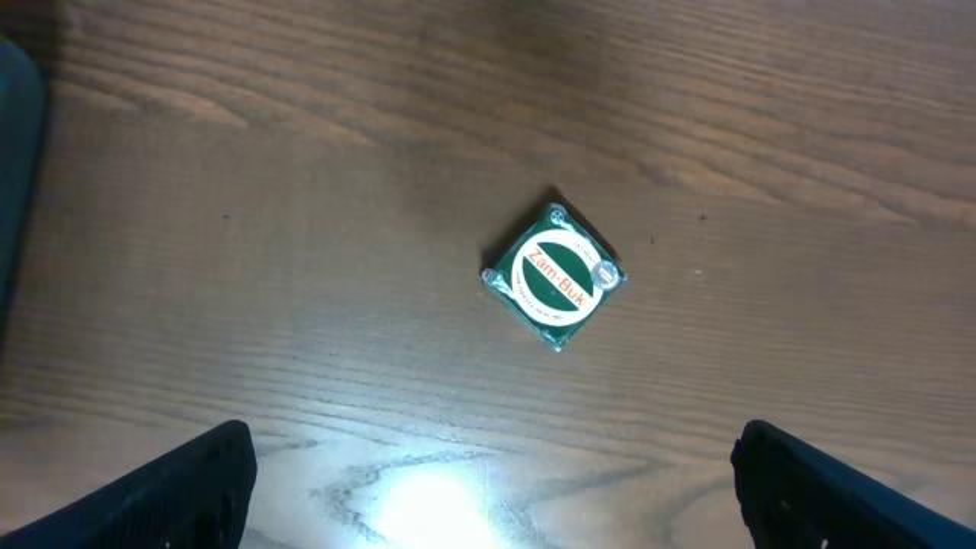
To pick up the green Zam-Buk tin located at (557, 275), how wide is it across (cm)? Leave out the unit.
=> 6.2
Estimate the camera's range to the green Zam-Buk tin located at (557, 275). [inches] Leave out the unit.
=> 11.4
